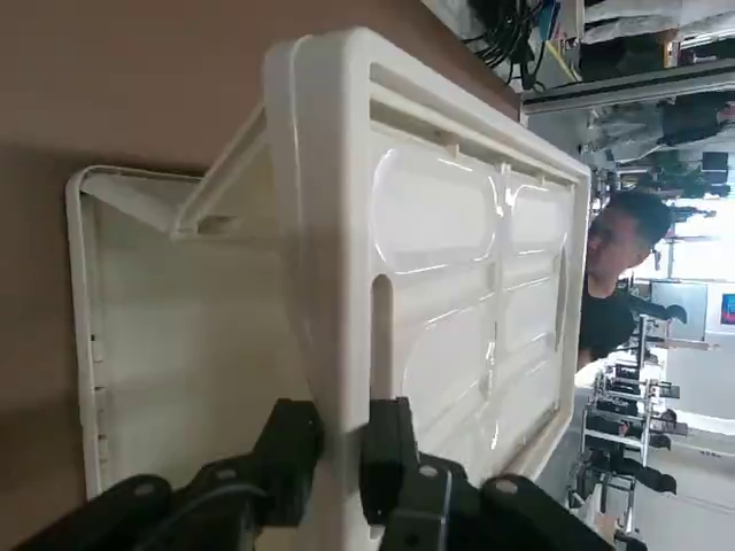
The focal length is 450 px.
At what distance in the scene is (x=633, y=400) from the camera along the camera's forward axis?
6.432 m

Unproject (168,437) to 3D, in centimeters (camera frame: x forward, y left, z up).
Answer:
(31.9, 14.7, -11.4)

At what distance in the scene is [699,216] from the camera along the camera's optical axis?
18.515 feet

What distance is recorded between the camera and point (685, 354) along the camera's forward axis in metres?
5.936

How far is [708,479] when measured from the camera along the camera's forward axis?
562.8cm

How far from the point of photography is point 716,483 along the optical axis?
5.565 metres

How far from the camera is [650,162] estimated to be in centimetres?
600.4

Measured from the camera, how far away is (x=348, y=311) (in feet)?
0.383

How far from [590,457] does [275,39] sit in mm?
7257

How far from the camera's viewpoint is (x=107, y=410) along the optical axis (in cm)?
28.3

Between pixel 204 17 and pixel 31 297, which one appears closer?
pixel 31 297

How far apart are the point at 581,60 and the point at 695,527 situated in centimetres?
561.7

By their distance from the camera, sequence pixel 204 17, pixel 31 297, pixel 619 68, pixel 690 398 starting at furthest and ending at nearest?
pixel 690 398 > pixel 619 68 > pixel 204 17 > pixel 31 297

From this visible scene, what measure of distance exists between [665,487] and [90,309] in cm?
723.1

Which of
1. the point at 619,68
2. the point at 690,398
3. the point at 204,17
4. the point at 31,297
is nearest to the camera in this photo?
the point at 31,297

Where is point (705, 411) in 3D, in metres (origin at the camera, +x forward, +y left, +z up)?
(5.900, -4.484, -1.761)

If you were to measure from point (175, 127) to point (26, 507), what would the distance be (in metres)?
0.256

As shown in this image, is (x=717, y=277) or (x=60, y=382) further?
(x=717, y=277)

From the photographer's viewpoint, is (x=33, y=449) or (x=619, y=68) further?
(x=619, y=68)

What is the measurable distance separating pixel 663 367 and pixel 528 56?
669.2 cm

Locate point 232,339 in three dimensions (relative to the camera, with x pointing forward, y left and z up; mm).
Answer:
(360, 112, -48)

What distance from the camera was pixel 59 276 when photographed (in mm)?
263

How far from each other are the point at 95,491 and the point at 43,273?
139 mm
